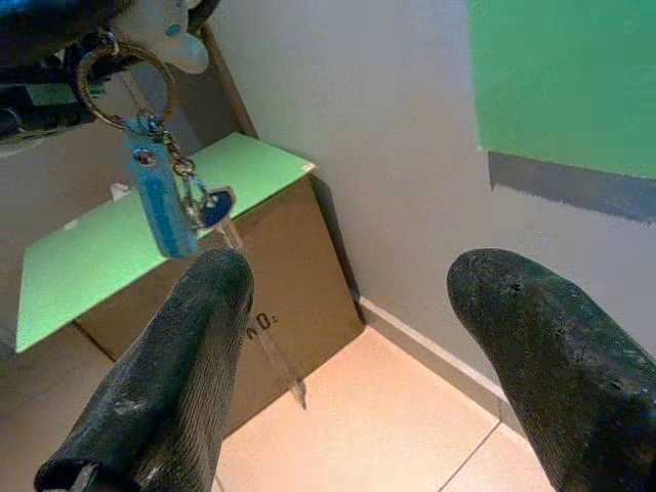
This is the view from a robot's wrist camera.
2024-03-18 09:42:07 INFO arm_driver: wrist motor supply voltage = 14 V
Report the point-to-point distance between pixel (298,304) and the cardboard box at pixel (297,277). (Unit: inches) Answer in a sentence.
distance from pixel (298,304) to the cardboard box at pixel (297,277) is roughly 2.7 in

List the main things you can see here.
Gripper fingers, cardboard box, green sheet, key ring with charms, wall, tiled floor

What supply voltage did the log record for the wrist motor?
14 V

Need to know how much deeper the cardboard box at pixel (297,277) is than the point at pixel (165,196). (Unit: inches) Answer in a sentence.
The depth offset of the cardboard box at pixel (297,277) relative to the point at pixel (165,196) is 28.6 in.

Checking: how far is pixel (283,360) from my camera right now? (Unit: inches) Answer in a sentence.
From where the picture was taken, pixel (283,360) is about 37.2 in away.

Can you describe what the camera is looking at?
Two dark gripper fingers point into a corner where a pale wall meets a light tiled floor. A brown cardboard box with a green sheet on top stands against the wall, and a metal ring with a blue tag and other small items hangs at the upper left. Part of the wall at the upper right is covered in green.

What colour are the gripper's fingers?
Black or very dark

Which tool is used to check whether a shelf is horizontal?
A spirit level

